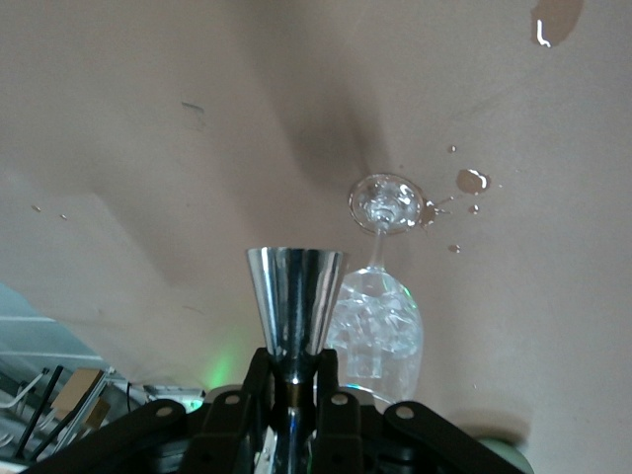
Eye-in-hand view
How far from the spot at x=446, y=366 is the spot at x=102, y=338, in inches? Number only. 24.1
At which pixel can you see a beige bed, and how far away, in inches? Not visible.
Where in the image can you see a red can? No red can in this image.
Locate the steel jigger and estimate the distance from the camera (inches). x=293, y=306, 5.2 inches
